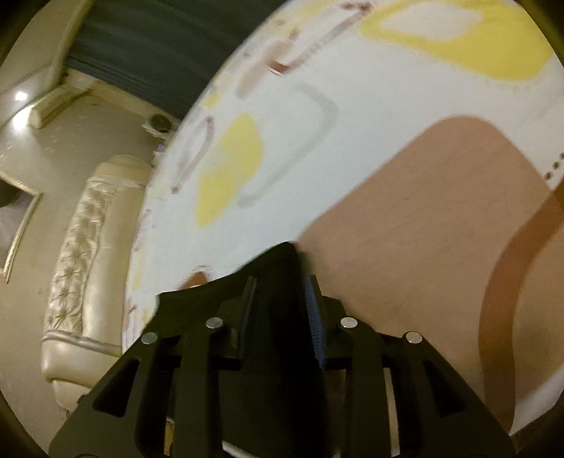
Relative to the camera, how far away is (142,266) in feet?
2.440

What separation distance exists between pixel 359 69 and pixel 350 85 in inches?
1.08

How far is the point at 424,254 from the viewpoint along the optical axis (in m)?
0.100

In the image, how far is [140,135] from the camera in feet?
7.231

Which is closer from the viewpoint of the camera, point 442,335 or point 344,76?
point 442,335

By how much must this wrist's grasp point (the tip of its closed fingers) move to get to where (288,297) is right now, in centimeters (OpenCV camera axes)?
(0.4, 1.3, 2.0)

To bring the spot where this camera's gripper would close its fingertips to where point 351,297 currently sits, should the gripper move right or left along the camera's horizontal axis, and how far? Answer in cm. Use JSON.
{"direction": "right", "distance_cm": 4.3}

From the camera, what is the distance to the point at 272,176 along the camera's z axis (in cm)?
23.2

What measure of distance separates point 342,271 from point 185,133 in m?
1.122

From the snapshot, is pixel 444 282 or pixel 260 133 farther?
pixel 260 133

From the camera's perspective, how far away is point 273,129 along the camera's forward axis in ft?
0.872

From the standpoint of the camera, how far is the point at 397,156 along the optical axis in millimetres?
128

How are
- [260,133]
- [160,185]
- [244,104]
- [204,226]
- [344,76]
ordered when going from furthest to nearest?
[160,185] → [244,104] → [204,226] → [260,133] → [344,76]

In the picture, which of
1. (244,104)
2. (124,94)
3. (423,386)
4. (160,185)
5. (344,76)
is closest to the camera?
(423,386)

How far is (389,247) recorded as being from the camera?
11.8cm

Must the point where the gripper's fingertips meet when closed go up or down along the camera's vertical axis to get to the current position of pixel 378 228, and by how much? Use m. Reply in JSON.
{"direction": "up", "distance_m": 0.036}

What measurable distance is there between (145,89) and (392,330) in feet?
10.953

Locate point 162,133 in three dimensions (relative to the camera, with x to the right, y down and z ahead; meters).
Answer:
(-1.478, -1.163, 2.222)

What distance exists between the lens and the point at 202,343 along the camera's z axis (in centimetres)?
6.2

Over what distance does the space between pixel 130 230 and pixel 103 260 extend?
31.0cm

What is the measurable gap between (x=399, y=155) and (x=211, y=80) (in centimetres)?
293.2

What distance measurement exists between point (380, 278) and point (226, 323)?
8.9 cm

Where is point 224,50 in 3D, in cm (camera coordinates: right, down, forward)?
(-68.8, -213.1, 189.7)

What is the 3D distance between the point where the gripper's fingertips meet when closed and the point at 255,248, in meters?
0.091

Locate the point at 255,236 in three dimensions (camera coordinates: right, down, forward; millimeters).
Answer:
(-28, 10, 222)

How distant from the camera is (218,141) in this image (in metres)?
0.434

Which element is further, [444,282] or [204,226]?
[204,226]
